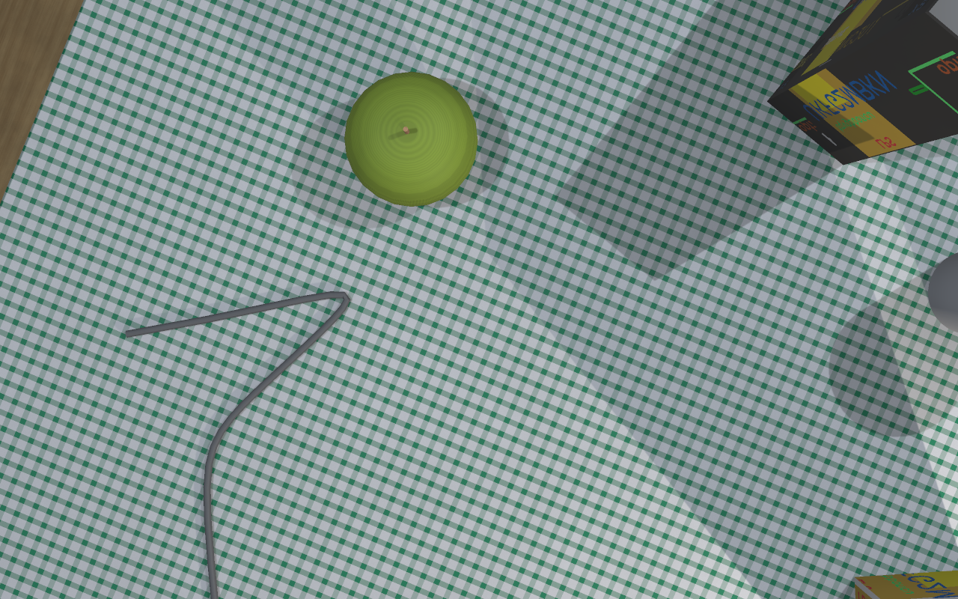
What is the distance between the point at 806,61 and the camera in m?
0.55

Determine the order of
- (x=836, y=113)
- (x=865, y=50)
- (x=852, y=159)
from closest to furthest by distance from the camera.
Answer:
1. (x=865, y=50)
2. (x=836, y=113)
3. (x=852, y=159)

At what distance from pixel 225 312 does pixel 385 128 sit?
0.15 metres

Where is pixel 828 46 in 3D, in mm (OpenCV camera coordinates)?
(184, -133, 517)

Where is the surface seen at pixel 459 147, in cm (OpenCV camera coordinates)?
(-1.0, -8.0, 51.8)

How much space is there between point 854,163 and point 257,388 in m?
0.37

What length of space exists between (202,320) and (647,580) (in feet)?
1.00

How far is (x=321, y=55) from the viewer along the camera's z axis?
0.57 metres

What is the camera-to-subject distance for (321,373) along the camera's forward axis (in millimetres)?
579

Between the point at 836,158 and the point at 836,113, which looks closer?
the point at 836,113

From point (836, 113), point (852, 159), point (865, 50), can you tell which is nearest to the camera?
point (865, 50)

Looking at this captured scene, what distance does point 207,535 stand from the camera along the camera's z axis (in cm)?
57.8

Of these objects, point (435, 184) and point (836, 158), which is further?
point (836, 158)

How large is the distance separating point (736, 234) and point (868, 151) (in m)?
0.09

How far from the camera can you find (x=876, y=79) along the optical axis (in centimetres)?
44.7

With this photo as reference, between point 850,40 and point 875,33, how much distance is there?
0.147ft

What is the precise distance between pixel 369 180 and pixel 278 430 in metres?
0.16

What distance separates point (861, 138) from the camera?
1.705 feet

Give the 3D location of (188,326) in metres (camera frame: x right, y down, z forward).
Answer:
(-0.170, 0.016, 0.575)

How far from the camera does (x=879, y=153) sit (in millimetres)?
518

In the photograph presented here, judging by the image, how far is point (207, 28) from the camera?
57.2 centimetres

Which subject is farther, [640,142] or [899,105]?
[640,142]

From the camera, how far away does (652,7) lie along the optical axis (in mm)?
571
